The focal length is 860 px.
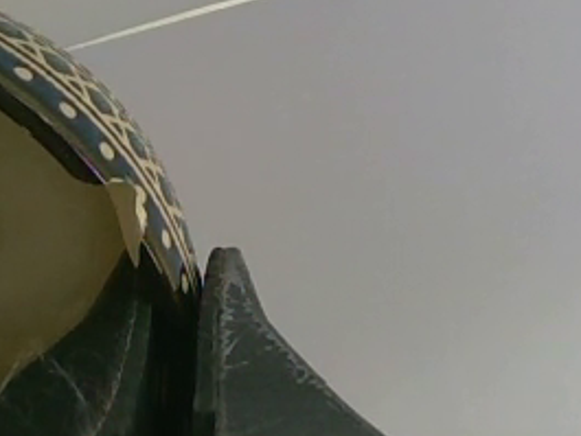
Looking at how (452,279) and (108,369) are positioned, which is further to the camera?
(452,279)

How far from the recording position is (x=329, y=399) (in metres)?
0.082

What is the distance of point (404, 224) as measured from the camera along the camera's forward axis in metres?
0.605

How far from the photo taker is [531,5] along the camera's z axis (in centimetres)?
60.0

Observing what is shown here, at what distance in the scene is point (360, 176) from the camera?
24.06 inches

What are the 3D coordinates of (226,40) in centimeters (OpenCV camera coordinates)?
(-4.8, -13.3, 63.1)

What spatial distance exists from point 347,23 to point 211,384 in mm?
557

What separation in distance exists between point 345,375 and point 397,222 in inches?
4.39

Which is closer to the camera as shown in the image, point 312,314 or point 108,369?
point 108,369

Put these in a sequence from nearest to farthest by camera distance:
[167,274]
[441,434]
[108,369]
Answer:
1. [441,434]
2. [108,369]
3. [167,274]

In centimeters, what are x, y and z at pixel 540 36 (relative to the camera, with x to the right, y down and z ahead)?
(17.5, -12.8, 59.8)

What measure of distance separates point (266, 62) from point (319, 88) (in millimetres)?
44

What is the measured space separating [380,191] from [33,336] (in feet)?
1.521

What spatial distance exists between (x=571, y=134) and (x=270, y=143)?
20.8 cm

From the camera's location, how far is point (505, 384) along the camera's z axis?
0.590 metres

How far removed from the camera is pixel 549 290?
589 millimetres

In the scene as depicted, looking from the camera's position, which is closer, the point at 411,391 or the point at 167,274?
the point at 167,274

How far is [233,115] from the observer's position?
24.68 inches

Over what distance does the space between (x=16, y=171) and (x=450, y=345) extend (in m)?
0.484

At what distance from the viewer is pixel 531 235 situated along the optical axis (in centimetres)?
59.2

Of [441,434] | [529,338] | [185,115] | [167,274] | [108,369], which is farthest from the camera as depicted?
[185,115]

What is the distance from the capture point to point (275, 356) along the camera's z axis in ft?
0.316

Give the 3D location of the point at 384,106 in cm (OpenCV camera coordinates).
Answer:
(6.7, -8.0, 61.1)
